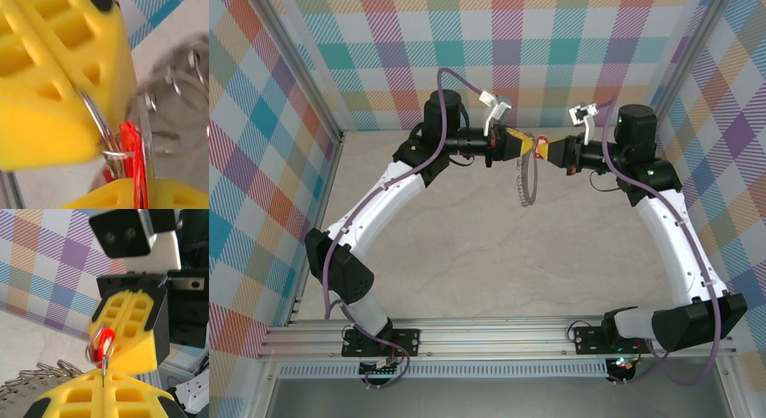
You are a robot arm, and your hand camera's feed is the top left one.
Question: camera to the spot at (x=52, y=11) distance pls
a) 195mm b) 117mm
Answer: b) 117mm

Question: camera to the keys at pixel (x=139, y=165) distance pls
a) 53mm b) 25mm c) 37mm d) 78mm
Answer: d) 78mm

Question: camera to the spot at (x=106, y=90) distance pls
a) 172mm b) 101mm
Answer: b) 101mm

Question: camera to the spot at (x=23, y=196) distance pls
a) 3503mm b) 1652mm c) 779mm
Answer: c) 779mm

